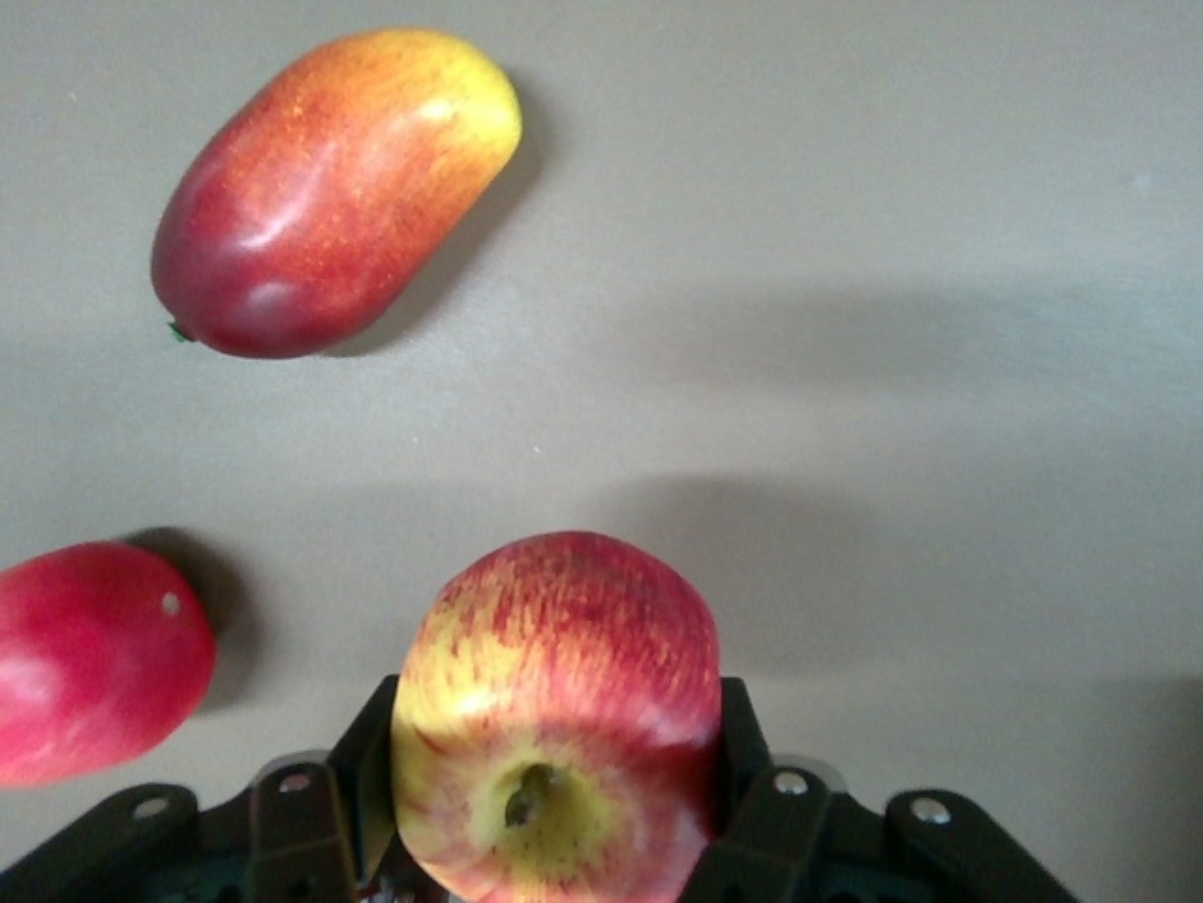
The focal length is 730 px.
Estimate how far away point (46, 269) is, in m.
0.26
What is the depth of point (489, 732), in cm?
12.1
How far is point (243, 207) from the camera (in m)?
0.19
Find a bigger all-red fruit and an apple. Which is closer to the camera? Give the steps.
Bigger all-red fruit: at (85, 659), depth: about 21.3 cm
Apple: at (555, 698), depth: about 12.0 cm
Comparison: 12.0 < 21.3
Closer: apple
